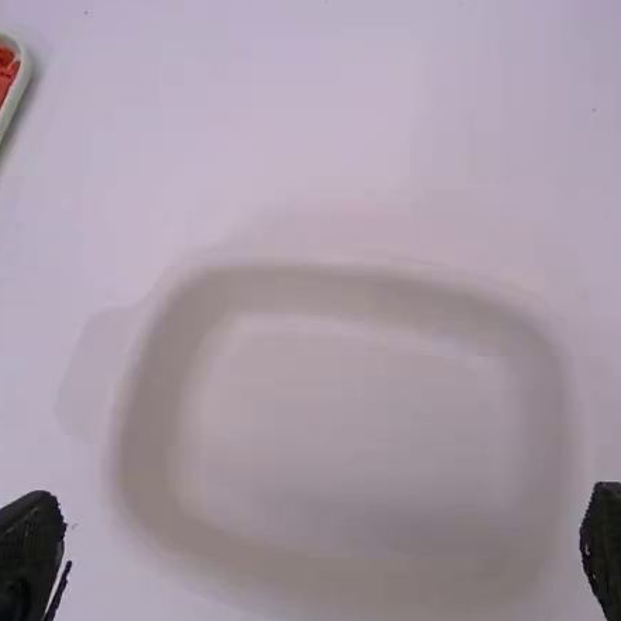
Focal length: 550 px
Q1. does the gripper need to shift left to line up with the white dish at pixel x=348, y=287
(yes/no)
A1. no

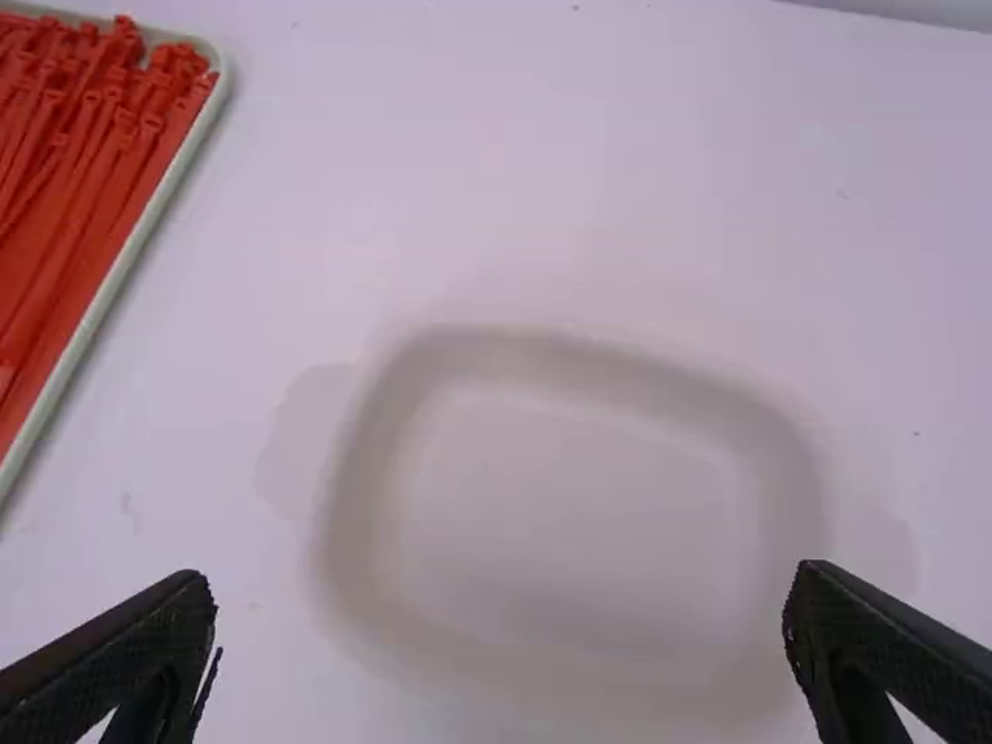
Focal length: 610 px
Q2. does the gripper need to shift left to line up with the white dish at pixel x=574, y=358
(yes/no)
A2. no

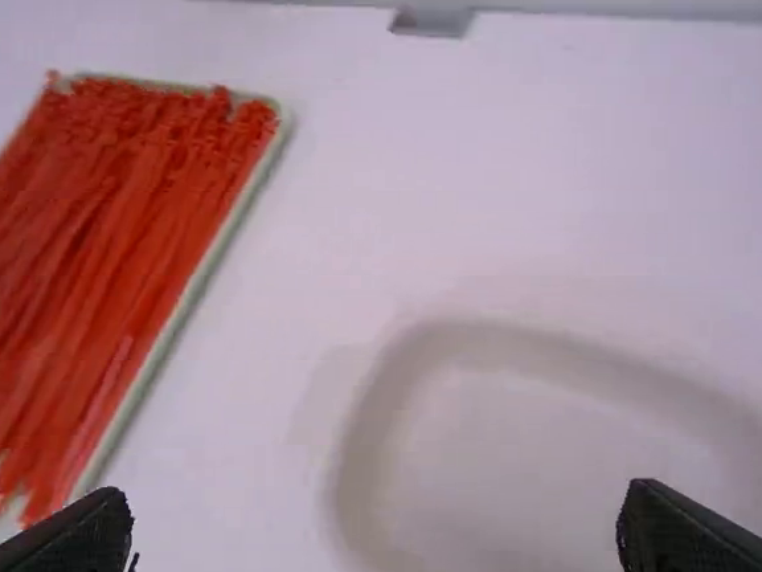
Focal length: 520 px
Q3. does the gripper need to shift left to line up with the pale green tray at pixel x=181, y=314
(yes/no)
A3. yes

